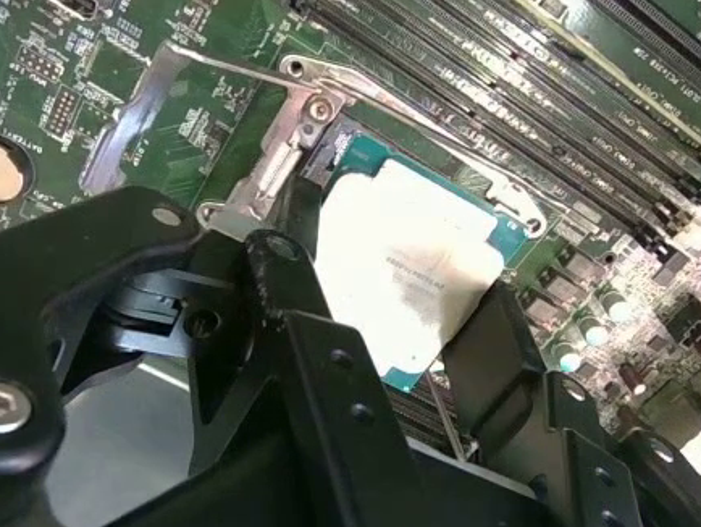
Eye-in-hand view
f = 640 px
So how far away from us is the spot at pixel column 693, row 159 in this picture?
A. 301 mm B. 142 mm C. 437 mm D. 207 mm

D.

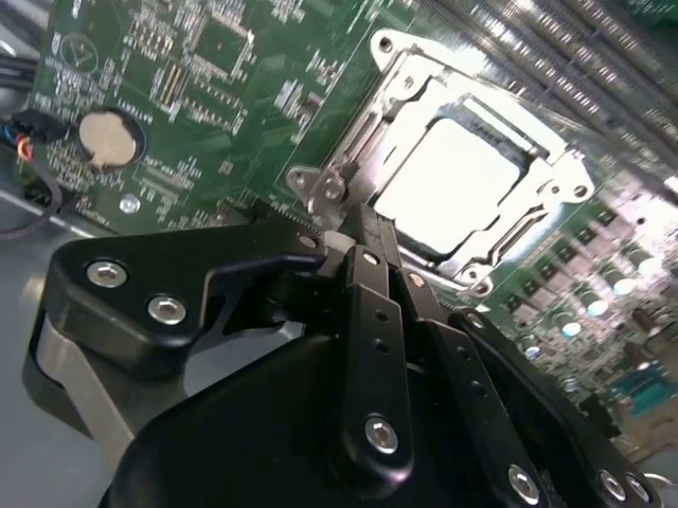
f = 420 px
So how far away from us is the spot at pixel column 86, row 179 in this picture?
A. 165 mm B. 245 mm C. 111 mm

A.

